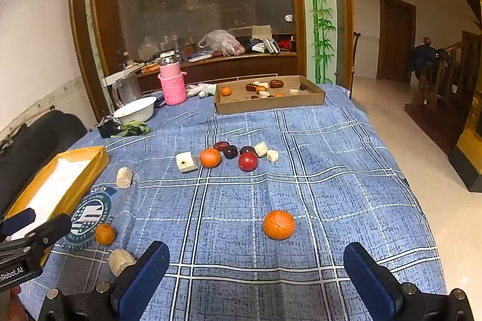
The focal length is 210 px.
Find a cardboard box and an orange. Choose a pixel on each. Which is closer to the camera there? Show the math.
Cardboard box: pixel (269, 100), depth ≈ 50.7 cm
Orange: pixel (279, 224), depth ≈ 22.3 cm
Comparison: 22.3 < 50.7
Closer: orange
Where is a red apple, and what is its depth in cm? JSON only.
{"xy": [248, 161], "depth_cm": 32.3}
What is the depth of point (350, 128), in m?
0.390
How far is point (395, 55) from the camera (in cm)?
295.9
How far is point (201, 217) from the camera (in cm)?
26.6
